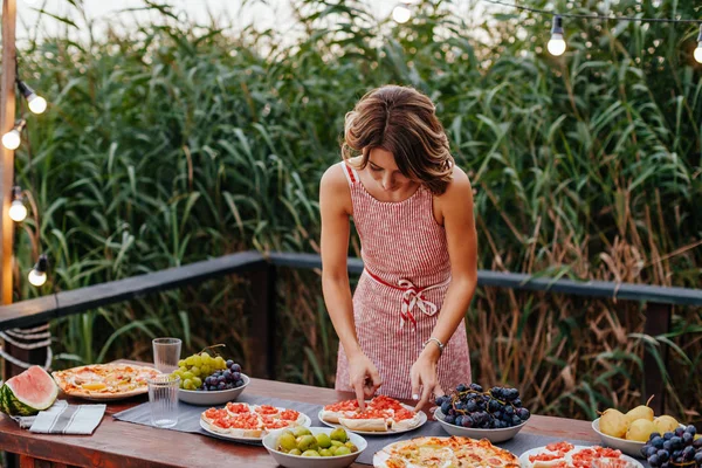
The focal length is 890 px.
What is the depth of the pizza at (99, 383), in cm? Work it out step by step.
Endpoints: (56, 383), (160, 373)
Real size ≈ 29.9 cm
Size in the image = √((160 − 56)² + (383 − 373)²) = 104 px
Depth = focal length × real size / size in the image = 890 × 29.9 / 104 = 255.9 cm
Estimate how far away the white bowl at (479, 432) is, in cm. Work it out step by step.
Endpoints: (433, 417), (521, 430)
Real size ≈ 21.4 cm
Size in the image = √((521 − 433)² + (430 − 417)²) = 89 px
Depth = focal length × real size / size in the image = 890 × 21.4 / 89 = 214.0 cm
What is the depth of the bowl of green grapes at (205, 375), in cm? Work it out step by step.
Endpoints: (171, 376), (247, 376)
Real size ≈ 20.8 cm
Size in the image = 247 − 171 = 76 px
Depth = focal length × real size / size in the image = 890 × 20.8 / 76 = 243.6 cm
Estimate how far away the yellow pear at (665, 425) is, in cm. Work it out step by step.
Endpoints: (653, 424), (679, 424)
Real size ≈ 5.9 cm
Size in the image = 679 − 653 = 26 px
Depth = focal length × real size / size in the image = 890 × 5.9 / 26 = 202.0 cm
